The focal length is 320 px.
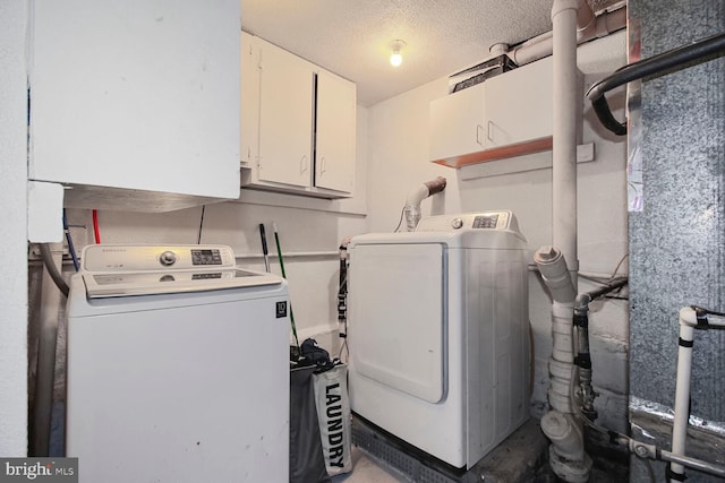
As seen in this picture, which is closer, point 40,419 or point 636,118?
point 636,118

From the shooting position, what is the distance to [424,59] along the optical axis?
244 centimetres

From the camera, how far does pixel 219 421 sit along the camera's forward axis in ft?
3.82

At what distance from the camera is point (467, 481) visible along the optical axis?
1.54 m

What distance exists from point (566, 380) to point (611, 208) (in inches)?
40.1

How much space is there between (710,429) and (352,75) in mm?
2822

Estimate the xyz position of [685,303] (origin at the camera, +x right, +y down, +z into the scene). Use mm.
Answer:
(910, 175, 911)

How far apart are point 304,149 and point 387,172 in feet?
3.29

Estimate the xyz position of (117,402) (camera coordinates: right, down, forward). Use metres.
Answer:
(-0.74, 0.48, 0.97)

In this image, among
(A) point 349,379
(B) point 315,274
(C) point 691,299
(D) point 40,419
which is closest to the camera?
(C) point 691,299

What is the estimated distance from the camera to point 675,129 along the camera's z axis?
928mm

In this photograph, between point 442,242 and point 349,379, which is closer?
point 442,242

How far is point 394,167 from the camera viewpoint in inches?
121

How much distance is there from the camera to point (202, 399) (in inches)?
44.6

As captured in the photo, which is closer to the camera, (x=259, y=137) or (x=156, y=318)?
(x=156, y=318)

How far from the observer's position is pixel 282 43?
7.51 feet

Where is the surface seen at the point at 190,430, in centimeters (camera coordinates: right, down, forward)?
(-58, 64, 110)

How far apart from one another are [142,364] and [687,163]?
1717mm

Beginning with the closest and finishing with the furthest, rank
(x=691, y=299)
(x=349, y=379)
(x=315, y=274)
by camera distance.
(x=691, y=299) → (x=349, y=379) → (x=315, y=274)

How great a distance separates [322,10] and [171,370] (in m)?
2.07

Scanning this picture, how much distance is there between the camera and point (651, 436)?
3.21ft

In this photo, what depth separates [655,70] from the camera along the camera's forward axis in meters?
0.89

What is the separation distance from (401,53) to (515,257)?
1.65 m
